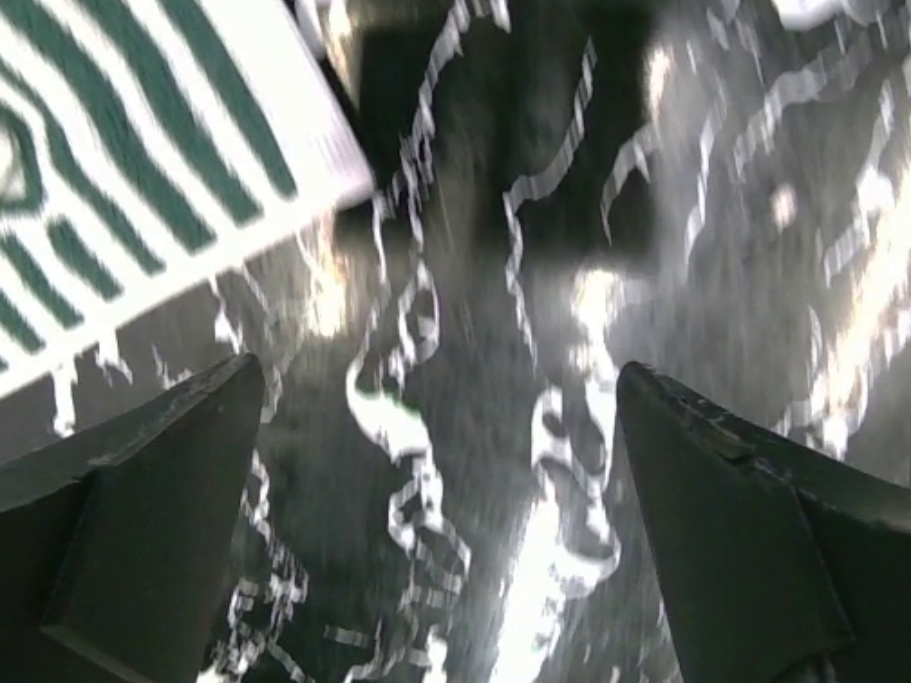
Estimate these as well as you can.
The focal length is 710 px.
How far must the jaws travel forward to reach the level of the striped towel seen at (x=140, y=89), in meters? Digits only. 0.062
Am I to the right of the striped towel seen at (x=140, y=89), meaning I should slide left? Yes.
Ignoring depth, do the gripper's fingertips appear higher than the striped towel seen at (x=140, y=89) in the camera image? No.
